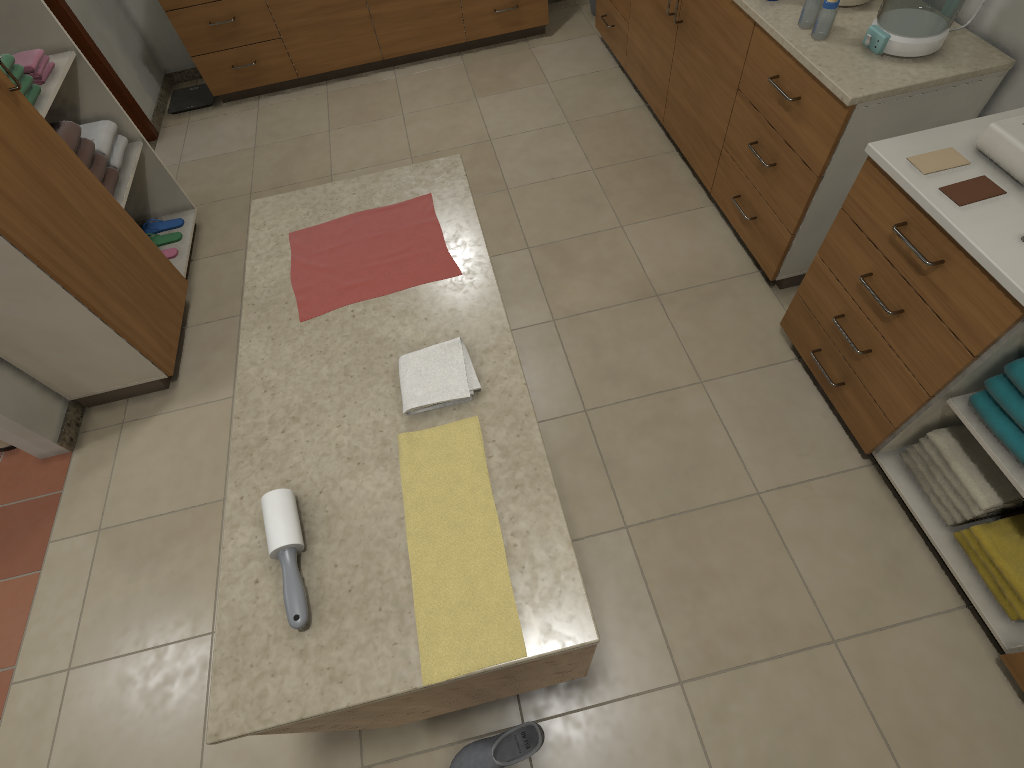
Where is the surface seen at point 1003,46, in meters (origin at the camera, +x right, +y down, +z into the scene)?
(1.419, -0.975, 1.511)

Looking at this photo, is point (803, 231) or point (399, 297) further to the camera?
point (803, 231)

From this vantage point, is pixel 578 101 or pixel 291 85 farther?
pixel 291 85

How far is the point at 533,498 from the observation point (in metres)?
0.862

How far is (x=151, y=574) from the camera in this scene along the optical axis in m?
1.765

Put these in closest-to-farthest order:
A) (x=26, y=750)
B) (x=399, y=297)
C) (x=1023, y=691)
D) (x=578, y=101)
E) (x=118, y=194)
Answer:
(x=399, y=297) → (x=1023, y=691) → (x=26, y=750) → (x=118, y=194) → (x=578, y=101)

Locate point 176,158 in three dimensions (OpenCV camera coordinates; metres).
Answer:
(-2.004, -1.347, 3.126)

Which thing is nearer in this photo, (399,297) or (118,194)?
(399,297)

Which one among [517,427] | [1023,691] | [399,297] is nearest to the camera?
[517,427]

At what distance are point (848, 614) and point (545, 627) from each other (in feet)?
4.009

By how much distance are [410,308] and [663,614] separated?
115.7 centimetres

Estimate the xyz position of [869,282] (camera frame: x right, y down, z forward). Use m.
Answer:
(1.009, -0.286, 1.476)

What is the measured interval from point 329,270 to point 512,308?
112.5 cm

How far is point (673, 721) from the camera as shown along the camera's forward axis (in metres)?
1.406

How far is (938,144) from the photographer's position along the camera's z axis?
1318 millimetres

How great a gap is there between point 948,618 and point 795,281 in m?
1.264

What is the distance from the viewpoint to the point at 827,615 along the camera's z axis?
1505mm

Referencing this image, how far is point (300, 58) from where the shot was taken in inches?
127.99

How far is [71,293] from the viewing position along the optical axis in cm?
170.2

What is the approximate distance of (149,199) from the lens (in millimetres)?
2590

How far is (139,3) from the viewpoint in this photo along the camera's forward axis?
324.9cm

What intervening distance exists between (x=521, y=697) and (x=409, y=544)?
35.82 inches

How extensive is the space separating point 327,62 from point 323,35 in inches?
6.02
